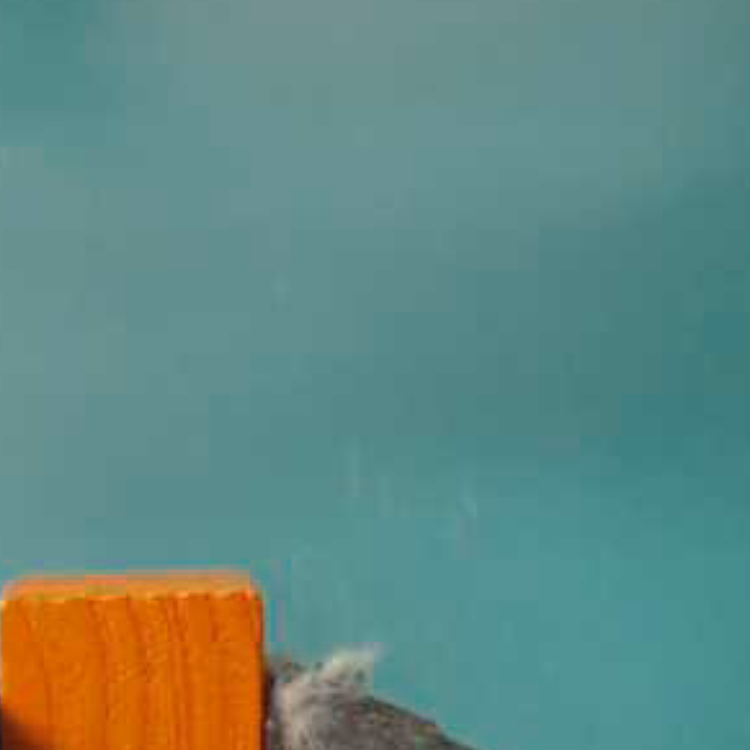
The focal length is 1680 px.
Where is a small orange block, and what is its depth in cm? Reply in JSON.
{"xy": [130, 671], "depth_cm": 14.1}
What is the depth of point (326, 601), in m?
0.36
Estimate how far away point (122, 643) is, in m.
0.14
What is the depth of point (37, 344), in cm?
37.4
